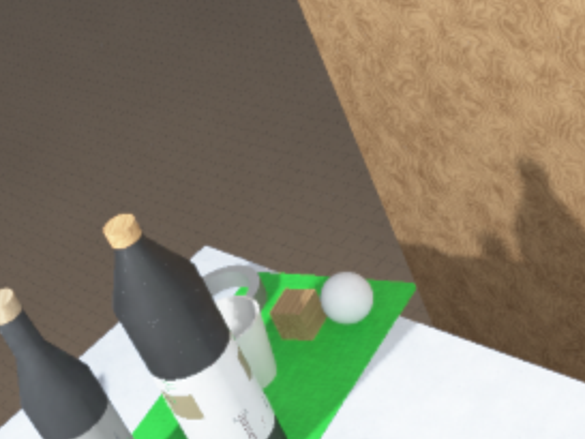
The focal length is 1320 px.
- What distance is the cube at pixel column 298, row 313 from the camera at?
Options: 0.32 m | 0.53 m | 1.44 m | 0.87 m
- 1.44 m
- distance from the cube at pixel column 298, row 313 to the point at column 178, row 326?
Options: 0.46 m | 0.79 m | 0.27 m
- 0.27 m
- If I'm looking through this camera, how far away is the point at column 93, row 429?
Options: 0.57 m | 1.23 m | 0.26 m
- 1.23 m
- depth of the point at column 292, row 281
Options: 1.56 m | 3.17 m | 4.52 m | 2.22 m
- 1.56 m
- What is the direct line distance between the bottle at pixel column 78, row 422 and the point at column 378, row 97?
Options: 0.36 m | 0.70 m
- 0.70 m
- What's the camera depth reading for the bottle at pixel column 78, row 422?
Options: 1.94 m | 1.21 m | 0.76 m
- 1.21 m
